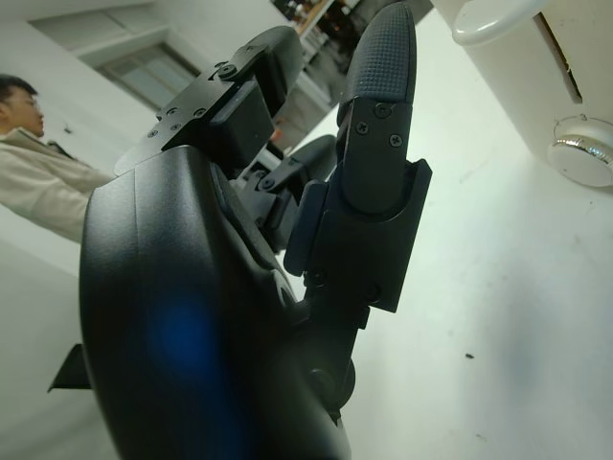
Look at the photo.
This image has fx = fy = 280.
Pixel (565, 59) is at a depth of 9.0 centimeters.
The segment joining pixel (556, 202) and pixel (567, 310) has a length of 5.4 centimeters.
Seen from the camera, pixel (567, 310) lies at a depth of 11.5 centimeters.
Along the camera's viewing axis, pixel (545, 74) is 9.7 centimeters out.
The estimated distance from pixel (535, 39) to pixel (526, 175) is 9.3 centimeters.
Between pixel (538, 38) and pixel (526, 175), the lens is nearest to pixel (538, 38).
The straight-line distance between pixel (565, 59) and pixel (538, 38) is 1.2 centimeters.
